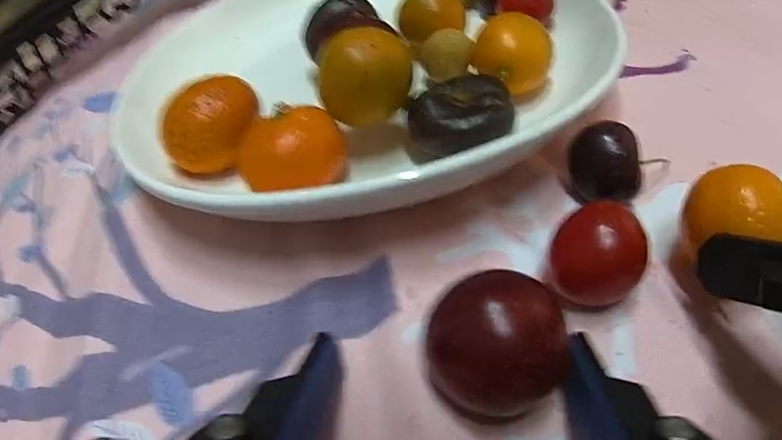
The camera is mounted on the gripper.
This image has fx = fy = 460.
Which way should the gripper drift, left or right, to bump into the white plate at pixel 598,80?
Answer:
right
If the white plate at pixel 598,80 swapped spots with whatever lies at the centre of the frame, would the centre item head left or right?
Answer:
right
